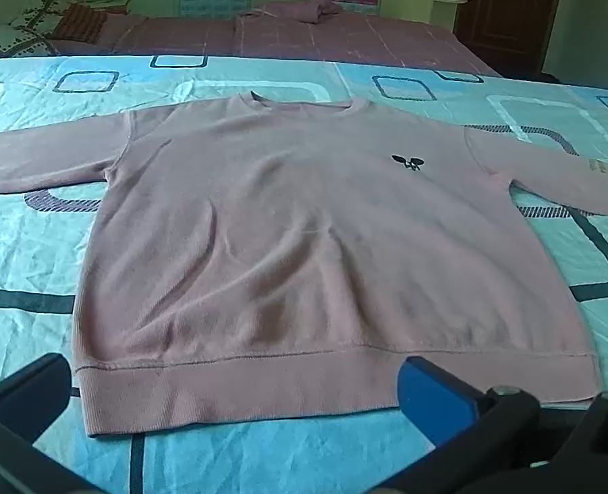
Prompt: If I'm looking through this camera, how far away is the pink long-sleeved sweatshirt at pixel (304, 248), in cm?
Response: ~49.1 centimeters

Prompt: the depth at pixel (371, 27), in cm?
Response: ~206.3 centimeters

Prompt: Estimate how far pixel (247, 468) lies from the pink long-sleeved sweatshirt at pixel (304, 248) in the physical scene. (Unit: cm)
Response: ~23.1 centimeters

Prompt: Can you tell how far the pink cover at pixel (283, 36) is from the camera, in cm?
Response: ~184.3 centimeters

